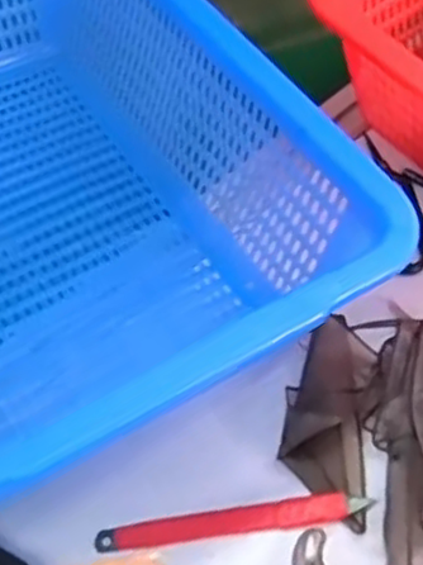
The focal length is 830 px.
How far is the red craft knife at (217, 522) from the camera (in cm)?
43.3
